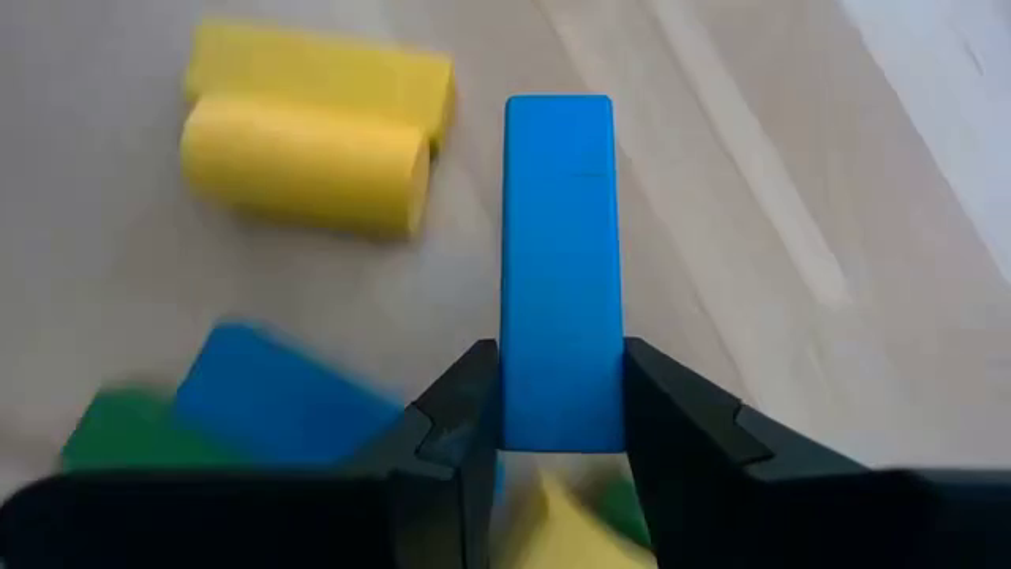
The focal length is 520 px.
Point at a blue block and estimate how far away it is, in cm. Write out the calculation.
Position in the image: (563, 334)
Opposite edges: (562, 95), (562, 451)
Apparent size = 451 - 95 = 356 px
Actual size ≈ 7.4 cm
Distance from the camera = focal length · actual size / apparent size = 520 · 7.4 / 356 = 10.8 cm
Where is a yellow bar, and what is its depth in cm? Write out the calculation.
Position in the image: (356, 76)
Opposite edges: (193, 55), (452, 104)
Apparent size = √((452 - 193)² + (104 - 55)²) = 264 px
Actual size ≈ 7.6 cm
Distance from the camera = focal length · actual size / apparent size = 520 · 7.6 / 264 = 15.0 cm
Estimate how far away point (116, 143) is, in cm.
16.2
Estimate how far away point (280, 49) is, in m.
0.149
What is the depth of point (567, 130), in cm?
11.1
